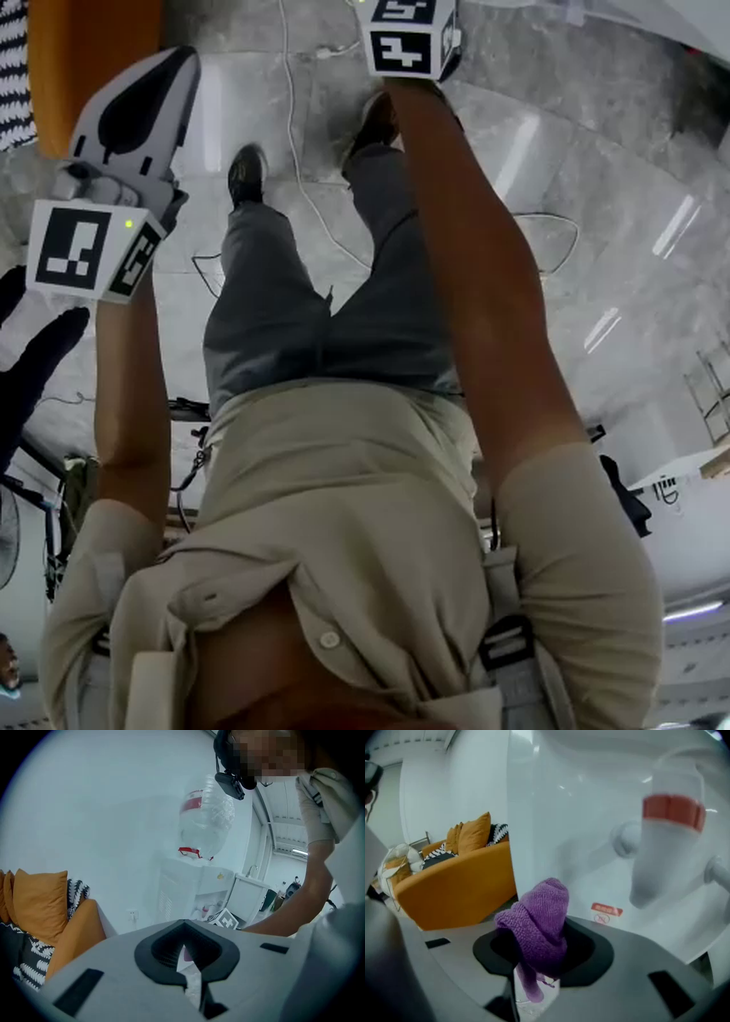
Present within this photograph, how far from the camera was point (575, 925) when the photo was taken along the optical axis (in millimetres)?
80

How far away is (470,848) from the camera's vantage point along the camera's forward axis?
47.0cm

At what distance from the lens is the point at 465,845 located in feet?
1.597

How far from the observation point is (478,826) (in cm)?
45.3

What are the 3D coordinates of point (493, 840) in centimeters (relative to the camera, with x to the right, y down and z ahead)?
(-35.6, -22.7, 55.1)

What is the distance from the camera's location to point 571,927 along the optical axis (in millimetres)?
80

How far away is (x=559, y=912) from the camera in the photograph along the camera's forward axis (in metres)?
0.087

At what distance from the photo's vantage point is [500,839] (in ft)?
1.838

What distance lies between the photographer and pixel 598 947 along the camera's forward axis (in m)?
0.049

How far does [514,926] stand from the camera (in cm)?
6.8
